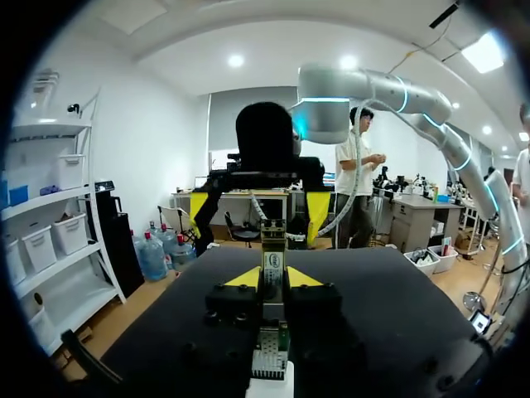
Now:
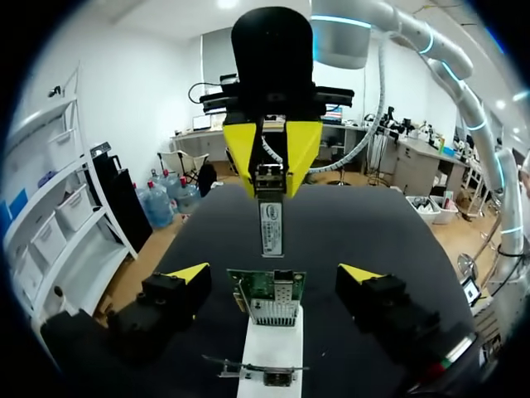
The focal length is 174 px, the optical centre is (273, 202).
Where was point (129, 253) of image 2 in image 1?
[117, 295]
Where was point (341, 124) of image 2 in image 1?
[334, 190]
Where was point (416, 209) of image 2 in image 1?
[415, 263]
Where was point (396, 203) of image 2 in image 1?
[389, 257]
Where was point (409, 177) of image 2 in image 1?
[406, 233]
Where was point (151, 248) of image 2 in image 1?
[141, 297]
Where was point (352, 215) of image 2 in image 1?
[346, 276]
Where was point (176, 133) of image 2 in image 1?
[178, 190]
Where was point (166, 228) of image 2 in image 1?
[158, 281]
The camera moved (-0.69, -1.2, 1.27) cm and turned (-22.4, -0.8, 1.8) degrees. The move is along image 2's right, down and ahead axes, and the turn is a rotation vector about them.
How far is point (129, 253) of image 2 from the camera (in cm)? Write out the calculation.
In image 1: (117, 295)
Lens distortion: too large to triangulate
Estimated depth ≈ 113.1 cm
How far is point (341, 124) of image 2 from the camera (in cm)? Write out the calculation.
In image 1: (334, 190)
Lens distortion: too large to triangulate
Estimated depth ≈ 218.1 cm
